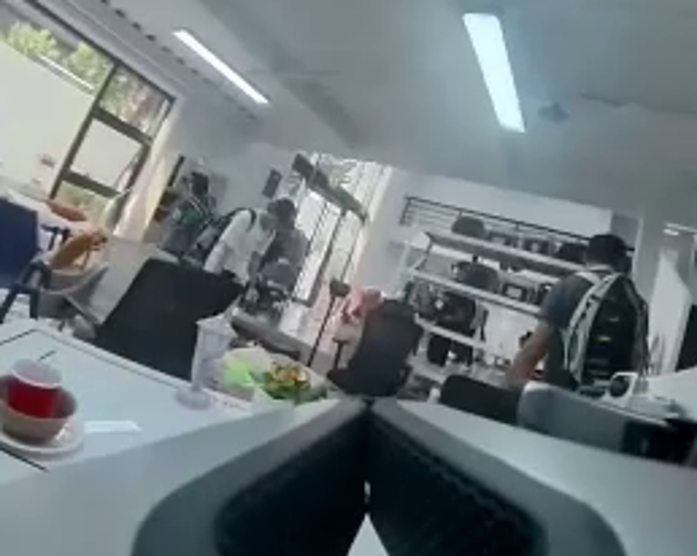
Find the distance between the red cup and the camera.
0.45 m
